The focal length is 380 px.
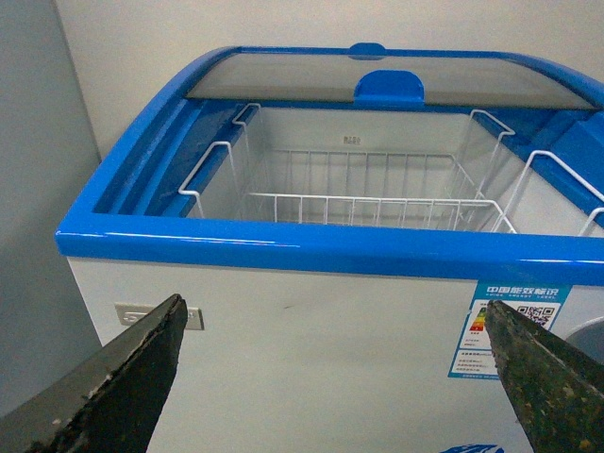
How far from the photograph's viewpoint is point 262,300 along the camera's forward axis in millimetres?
284

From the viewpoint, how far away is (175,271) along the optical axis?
0.28m

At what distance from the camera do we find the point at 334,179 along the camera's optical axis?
79.1 cm

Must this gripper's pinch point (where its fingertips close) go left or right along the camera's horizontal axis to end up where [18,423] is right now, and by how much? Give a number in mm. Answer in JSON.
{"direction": "left", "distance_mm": 53}

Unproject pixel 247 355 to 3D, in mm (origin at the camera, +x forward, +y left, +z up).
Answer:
(316, 45, -103)

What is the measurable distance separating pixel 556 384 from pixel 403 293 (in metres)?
0.20

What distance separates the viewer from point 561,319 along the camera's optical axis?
0.28 meters

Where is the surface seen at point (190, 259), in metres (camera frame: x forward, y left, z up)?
(0.267, 0.079, -0.019)

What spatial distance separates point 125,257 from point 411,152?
24.30 inches

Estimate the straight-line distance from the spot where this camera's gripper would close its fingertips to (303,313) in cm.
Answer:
19.1

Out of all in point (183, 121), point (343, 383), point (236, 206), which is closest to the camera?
point (343, 383)

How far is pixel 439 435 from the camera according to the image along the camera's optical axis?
35.5 cm

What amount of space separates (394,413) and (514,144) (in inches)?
16.33

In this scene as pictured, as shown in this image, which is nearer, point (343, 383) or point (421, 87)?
point (343, 383)

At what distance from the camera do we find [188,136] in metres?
0.41

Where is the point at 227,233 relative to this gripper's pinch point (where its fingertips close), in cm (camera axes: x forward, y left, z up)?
(16.1, 6.0, 2.0)

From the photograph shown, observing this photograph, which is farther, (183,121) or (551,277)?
(183,121)

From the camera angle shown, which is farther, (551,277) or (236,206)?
(236,206)

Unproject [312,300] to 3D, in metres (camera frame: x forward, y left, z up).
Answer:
(0.281, -0.008, -0.051)

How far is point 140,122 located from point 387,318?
298mm

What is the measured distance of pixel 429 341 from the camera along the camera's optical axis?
29.6cm

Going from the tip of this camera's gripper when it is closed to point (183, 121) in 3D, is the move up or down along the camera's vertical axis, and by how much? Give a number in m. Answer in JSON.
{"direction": "up", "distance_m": 0.146}

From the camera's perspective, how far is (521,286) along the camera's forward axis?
264 millimetres

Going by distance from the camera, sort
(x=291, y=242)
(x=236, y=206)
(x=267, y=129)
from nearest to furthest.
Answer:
(x=291, y=242) → (x=236, y=206) → (x=267, y=129)

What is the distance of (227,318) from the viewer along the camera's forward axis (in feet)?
0.97

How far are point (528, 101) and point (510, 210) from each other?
0.494 feet

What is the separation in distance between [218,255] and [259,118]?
0.48m
